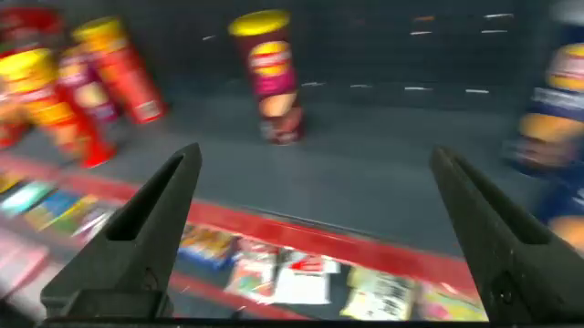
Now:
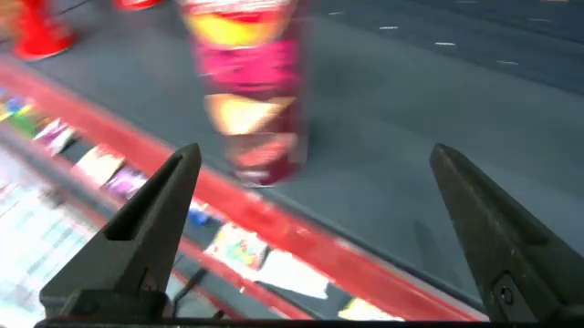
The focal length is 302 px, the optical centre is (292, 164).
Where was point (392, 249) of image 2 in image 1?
[318, 218]
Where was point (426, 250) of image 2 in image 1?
[337, 214]
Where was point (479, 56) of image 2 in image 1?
[367, 100]
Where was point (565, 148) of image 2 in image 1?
[420, 142]
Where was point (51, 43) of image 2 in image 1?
[103, 155]
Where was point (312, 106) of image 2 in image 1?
[267, 154]
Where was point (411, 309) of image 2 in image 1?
[332, 246]
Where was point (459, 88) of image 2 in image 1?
[357, 122]
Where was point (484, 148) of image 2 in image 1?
[372, 153]
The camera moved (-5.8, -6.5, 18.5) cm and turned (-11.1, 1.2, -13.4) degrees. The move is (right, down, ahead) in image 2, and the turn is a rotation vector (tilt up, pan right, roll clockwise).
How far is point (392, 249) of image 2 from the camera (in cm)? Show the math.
In image 1: (318, 218)
Lens distortion: small
Corrected for the turn = (318, 218) rotated by (11.1, -1.2, 13.4) degrees = (305, 163)
Disparity in x = 305 - 392 = -87 px
Pixels from centre = 305 - 292 = 13 px
Depth = (focal length · move right - pixels from centre · move ahead) / disparity = (302 · (-5.8) - 13 · 18.5) / (-87) = (-1751.6 - 240.5) / (-87) = -1992.1 / (-87) = 22.9 cm
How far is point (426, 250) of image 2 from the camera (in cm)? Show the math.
In image 1: (337, 214)
Lens distortion: small
Corrected for the turn = (337, 214) rotated by (11.1, -1.2, 13.4) degrees = (324, 164)
Disparity in x = 324 - 426 = -102 px
Pixels from centre = 324 - 292 = 32 px
Depth = (focal length · move right - pixels from centre · move ahead) / disparity = (302 · (-5.8) - 32 · 18.5) / (-102) = (-1751.6 - 592) / (-102) = -2343.6 / (-102) = 23.0 cm
